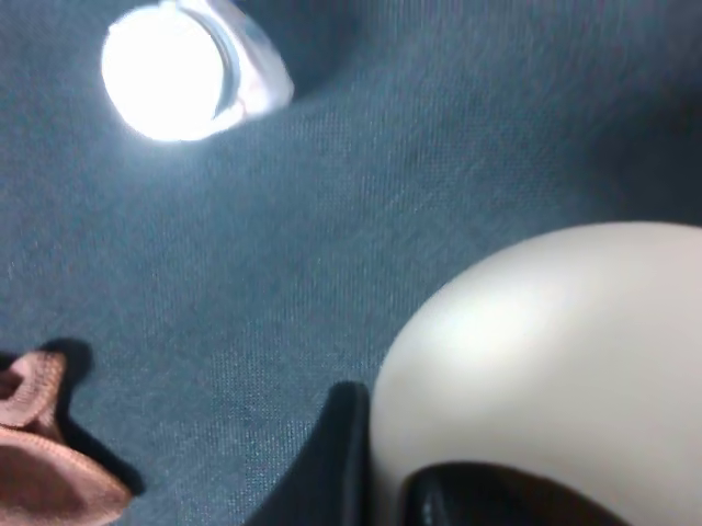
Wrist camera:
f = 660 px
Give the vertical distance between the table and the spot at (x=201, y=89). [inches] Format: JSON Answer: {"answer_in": 3}
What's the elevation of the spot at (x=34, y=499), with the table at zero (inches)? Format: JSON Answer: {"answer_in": 1}
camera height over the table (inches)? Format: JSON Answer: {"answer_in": 10}
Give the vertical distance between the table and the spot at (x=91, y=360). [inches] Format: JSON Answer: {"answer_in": 0}
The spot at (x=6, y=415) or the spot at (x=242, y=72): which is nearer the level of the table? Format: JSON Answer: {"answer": "spot at (x=6, y=415)"}
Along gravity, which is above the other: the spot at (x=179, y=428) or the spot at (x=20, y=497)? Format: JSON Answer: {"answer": "spot at (x=20, y=497)"}
